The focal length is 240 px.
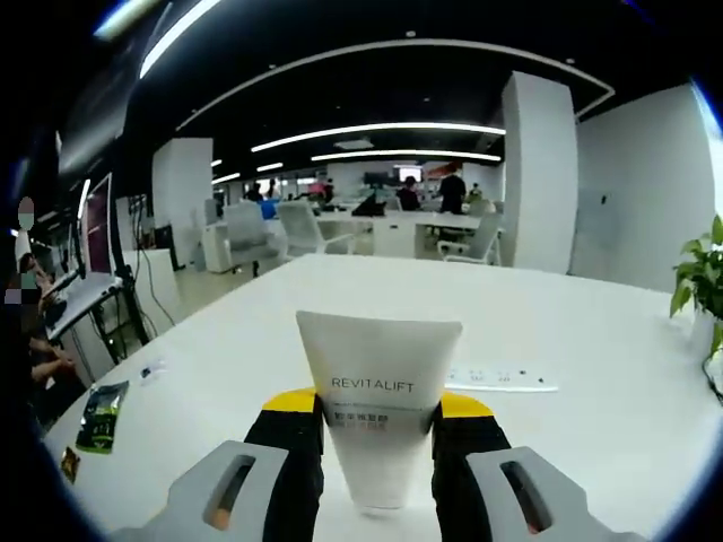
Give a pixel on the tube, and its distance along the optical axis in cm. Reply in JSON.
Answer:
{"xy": [380, 407], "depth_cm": 8.4}

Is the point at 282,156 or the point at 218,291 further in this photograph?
the point at 282,156

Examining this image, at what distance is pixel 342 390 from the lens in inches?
3.29

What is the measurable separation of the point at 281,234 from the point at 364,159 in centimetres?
346.1

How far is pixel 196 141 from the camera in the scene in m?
2.817

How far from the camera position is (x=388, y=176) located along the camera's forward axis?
4743mm

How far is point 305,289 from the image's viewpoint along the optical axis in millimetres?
604

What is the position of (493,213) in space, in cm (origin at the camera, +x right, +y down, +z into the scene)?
(96.3, -56.9, 174.7)

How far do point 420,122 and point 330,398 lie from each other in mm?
4747

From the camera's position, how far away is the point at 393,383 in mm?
82

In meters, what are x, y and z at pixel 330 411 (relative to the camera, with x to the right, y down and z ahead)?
(-0.019, 0.053, 0.088)

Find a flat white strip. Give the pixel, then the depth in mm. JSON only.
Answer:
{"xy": [499, 376], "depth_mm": 291}

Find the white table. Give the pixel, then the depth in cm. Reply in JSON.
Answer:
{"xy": [565, 339], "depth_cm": 35.1}

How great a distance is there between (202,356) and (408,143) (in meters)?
5.307

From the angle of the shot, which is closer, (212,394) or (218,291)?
(212,394)

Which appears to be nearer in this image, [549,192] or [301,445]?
[301,445]

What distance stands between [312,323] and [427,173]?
17.360 ft

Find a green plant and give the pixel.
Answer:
(706, 277)

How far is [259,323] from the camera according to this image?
0.433 metres

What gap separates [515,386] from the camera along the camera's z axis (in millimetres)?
267

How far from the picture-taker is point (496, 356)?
1.100ft
